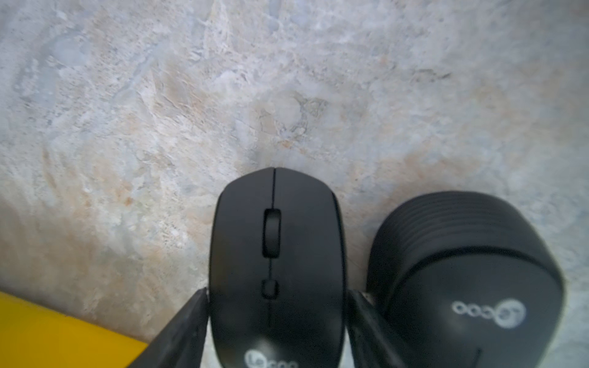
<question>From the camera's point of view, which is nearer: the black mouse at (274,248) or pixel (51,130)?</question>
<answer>the black mouse at (274,248)</answer>
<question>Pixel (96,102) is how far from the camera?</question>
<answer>10.8 cm</answer>
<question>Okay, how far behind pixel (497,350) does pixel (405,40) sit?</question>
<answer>2.0 cm</answer>
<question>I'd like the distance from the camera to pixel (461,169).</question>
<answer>8.9 cm</answer>
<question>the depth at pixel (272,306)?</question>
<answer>7.7 cm</answer>
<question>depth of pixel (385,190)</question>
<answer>9.4 cm</answer>
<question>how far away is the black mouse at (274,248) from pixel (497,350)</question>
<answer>7.7 cm</answer>
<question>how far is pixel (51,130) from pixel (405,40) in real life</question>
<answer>18.4 cm</answer>
